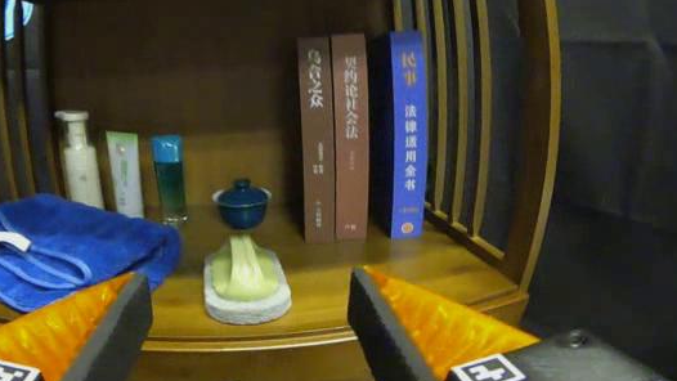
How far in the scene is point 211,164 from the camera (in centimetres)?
60.2

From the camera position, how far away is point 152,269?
38.4cm

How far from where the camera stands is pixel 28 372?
6.5cm

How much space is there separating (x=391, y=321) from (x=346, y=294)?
28.7 centimetres

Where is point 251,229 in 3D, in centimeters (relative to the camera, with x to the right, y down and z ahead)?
(-11.1, 6.1, 54.4)

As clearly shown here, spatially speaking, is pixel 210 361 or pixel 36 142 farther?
pixel 36 142

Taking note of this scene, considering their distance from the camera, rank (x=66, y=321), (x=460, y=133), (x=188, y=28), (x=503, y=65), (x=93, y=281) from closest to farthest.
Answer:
(x=66, y=321) → (x=93, y=281) → (x=460, y=133) → (x=188, y=28) → (x=503, y=65)

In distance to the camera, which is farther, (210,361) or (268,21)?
(268,21)

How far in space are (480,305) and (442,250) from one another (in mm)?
119

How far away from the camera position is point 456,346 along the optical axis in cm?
10.2

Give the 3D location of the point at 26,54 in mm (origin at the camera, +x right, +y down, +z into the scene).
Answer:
(-432, -201, 440)

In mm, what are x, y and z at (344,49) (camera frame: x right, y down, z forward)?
(10, -173, 435)

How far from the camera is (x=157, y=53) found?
52.7cm

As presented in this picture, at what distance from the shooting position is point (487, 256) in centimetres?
43.2

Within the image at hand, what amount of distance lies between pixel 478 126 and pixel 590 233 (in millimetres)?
632

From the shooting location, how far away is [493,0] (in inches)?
33.26

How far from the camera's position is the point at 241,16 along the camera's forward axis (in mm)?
539

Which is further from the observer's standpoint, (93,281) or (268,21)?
(268,21)

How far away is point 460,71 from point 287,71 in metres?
0.26

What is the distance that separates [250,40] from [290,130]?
16.3cm

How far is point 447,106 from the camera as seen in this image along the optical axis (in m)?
0.50

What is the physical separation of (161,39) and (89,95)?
146 mm

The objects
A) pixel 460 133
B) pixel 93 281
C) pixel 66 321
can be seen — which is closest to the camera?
pixel 66 321
